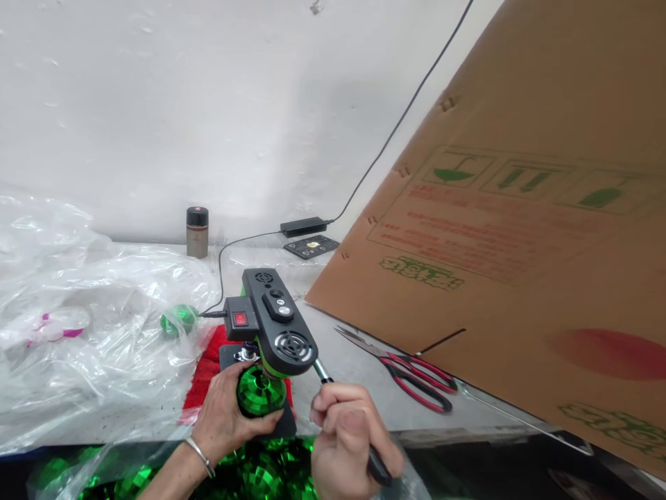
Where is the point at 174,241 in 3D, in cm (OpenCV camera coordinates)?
(-54.0, -4.2, 64.0)

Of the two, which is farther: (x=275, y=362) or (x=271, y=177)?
(x=271, y=177)

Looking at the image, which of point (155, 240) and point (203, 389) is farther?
point (155, 240)

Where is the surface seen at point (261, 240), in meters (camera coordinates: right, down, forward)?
(-0.177, -0.034, 0.563)

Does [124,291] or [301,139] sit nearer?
[124,291]

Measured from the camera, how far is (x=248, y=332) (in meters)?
0.216

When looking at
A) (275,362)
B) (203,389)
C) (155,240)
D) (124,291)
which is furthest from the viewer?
(155,240)

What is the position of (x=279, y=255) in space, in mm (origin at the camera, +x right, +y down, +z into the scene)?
(-118, 18, 519)

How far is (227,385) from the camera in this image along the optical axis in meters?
0.267

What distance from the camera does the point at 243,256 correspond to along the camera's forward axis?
469 millimetres

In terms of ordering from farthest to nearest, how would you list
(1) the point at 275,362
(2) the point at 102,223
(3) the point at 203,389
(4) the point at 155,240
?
(4) the point at 155,240 > (2) the point at 102,223 > (3) the point at 203,389 > (1) the point at 275,362

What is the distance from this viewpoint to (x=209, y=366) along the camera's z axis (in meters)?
0.323

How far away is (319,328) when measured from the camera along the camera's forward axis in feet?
1.696

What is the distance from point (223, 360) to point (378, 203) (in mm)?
433

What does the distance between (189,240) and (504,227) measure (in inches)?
23.65

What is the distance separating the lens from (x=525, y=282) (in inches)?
17.02

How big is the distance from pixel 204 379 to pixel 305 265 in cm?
35.3

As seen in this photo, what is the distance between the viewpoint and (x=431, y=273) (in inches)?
17.80

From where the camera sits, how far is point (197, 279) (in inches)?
14.25

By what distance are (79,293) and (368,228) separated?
2.060 ft

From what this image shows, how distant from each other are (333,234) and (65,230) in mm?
809

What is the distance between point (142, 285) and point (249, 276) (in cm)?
17.5

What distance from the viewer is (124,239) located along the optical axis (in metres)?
0.544
